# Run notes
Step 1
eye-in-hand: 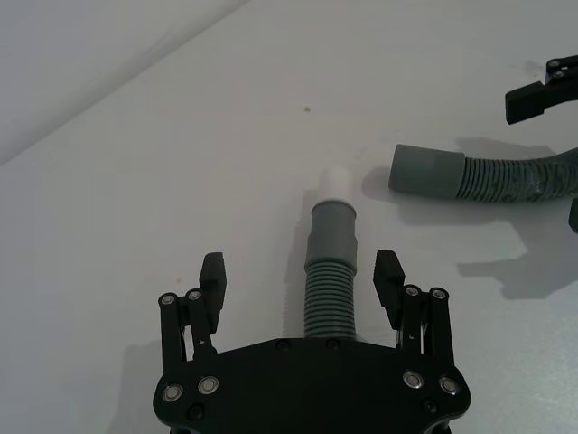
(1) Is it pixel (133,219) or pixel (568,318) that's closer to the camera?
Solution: pixel (568,318)
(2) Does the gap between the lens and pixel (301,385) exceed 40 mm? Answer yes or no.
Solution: Yes
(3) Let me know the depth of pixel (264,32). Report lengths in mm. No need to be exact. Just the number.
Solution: 312
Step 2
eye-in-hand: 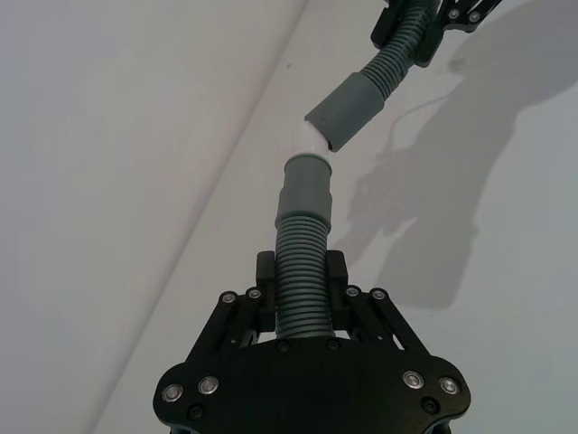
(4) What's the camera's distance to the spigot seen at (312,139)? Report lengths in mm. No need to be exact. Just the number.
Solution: 166
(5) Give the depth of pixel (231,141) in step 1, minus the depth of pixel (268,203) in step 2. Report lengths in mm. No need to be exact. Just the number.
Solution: -109
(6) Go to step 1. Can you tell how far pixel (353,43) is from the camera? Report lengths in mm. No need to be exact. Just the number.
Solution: 297
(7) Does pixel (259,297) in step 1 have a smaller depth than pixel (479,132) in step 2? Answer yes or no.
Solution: Yes
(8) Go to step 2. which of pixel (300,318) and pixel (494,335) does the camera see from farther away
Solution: pixel (494,335)
